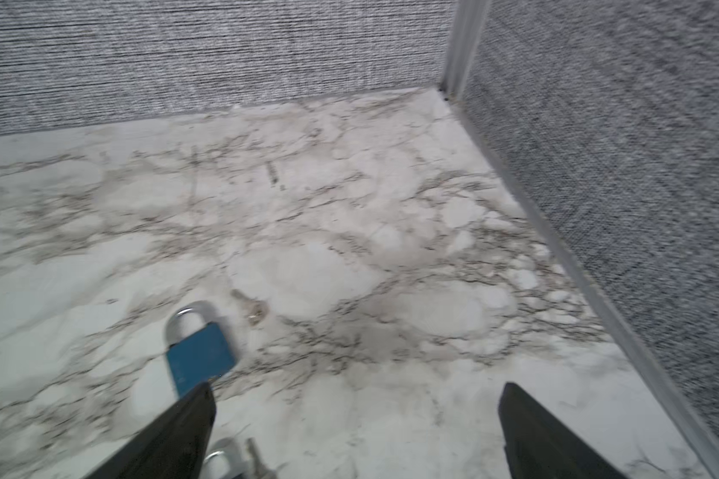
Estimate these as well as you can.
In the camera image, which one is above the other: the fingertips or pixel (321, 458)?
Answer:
The fingertips.
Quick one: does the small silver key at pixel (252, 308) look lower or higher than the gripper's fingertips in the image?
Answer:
Higher.
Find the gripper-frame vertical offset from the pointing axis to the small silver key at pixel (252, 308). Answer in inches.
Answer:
3.6 inches down.
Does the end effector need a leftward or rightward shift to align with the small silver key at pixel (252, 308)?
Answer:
Left.
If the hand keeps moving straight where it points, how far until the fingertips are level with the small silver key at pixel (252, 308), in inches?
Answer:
About 6.0 inches.
